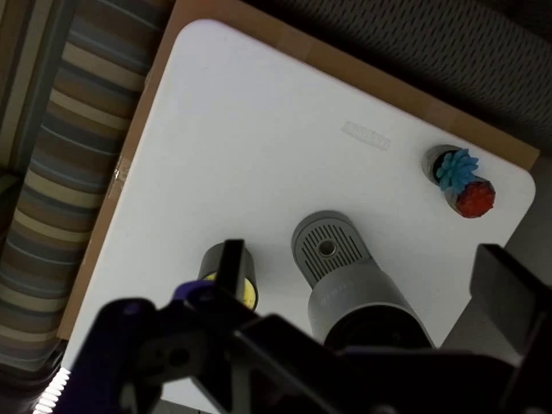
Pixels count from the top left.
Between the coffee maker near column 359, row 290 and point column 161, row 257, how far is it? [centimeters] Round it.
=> 38 cm.
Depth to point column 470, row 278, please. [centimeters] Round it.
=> 72 cm.
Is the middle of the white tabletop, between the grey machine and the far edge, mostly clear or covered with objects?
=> Mostly clear
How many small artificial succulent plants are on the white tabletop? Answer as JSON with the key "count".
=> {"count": 2}
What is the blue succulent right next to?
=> A red succulent
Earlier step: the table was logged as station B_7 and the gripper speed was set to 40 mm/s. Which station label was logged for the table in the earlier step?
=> Station B_7
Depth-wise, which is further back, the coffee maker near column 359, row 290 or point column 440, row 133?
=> Point column 440, row 133.
